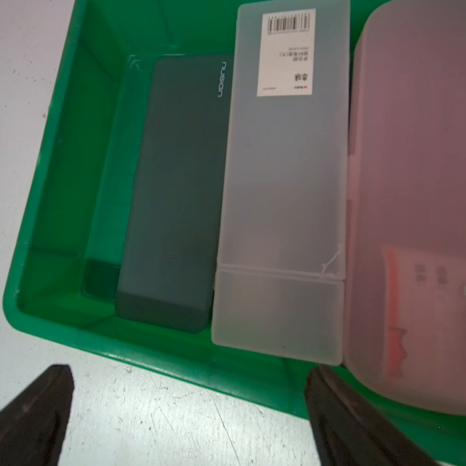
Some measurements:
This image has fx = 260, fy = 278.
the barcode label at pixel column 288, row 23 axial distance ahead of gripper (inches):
5.9
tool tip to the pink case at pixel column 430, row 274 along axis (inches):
2.1
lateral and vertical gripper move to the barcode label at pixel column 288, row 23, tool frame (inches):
right 2.3 and up 5.0
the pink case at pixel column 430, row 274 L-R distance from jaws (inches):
right 4.9
